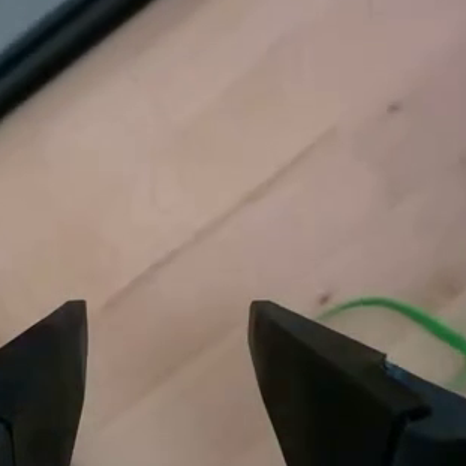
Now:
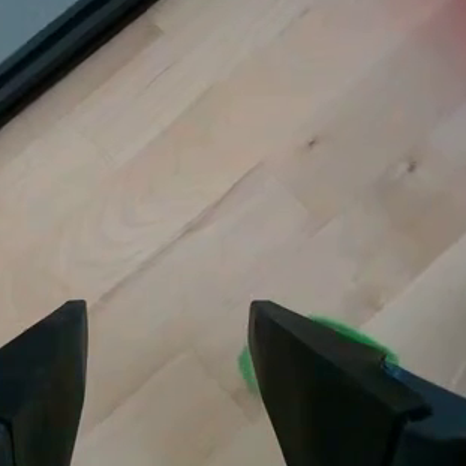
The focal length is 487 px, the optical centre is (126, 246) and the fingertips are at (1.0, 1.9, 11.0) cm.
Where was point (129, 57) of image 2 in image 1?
[187, 11]
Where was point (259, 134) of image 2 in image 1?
[334, 96]
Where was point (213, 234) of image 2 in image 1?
[279, 203]
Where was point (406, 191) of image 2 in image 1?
out of view
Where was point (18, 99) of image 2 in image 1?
[67, 53]
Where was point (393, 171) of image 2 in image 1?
out of view
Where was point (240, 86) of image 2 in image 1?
[313, 43]
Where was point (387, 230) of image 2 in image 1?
out of view
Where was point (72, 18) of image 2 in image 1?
out of view
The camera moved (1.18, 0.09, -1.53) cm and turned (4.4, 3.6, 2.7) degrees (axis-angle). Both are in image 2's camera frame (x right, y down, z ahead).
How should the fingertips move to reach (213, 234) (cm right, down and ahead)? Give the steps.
Same point in image 1: (279, 203)
Lens distortion: small
Corrected for the turn = (279, 203) rotated by (-4.4, -3.6, -2.7) degrees = (244, 235)
Parallax in x = 244 - 213 = 31 px
Pixels from centre = 244 - 126 = 118 px
Depth = (focal length · move right - pixels from centre · move ahead) / parallax = (487 · 1.18 - 118 · (-1.53)) / 31 = (574.66 - (-180.54)) / 31 = 755.2 / 31 = 24.4 cm
Right of the camera = (x - centre x) · depth / focal length = (213 - 126) · 24.4 / 487 = 4.4 cm
Down from the camera = (y - centre y) · depth / focal length = (234 - 246) · 24.4 / 487 = -0.6 cm
From the fingertips = (right, down, depth) - fingertips = (4.4, -0.6, 24.4) - (1.0, 1.9, 11.0) = (3.4, -2.5, 13.4) cm
Would the fingertips close on that exact spot? no
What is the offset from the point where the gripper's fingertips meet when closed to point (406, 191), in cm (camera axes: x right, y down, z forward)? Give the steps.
Same point in image 1: out of view, so can't triangulate
Depth by eye ≈ 24.5 cm
Right of the camera = (x - centre x) · depth / focal length = (406 - 126) · 24.5 / 487 = 14.1 cm
Down from the camera = (y - centre y) · depth / focal length = (191 - 246) · 24.5 / 487 = -2.8 cm
From the fingertips = (right, down, depth) - fingertips = (14.1, -2.8, 24.5) - (1.0, 1.9, 11.0) = (13.1, -4.7, 13.5) cm
Would the fingertips close on that exact spot? no
